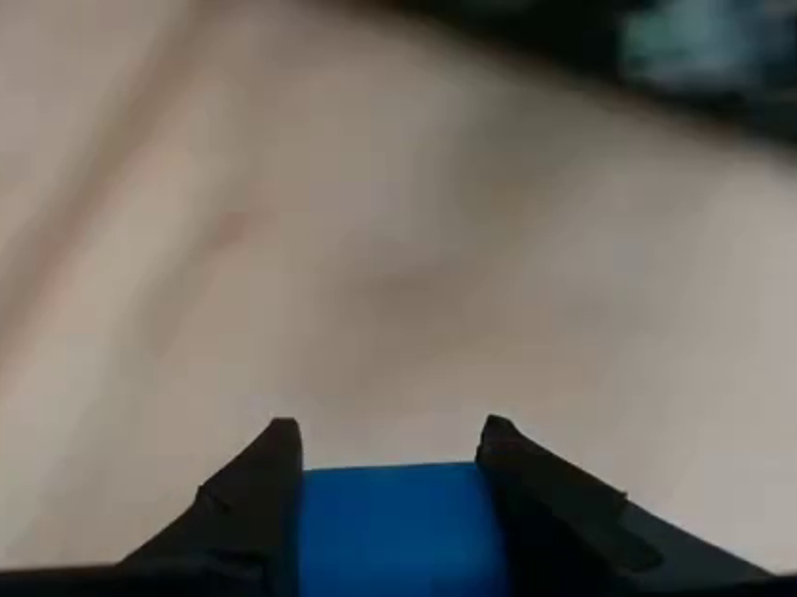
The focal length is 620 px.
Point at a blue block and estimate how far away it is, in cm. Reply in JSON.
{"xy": [401, 546], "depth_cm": 8.0}
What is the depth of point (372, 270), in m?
0.25
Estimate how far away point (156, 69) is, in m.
0.28
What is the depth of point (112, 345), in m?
0.23
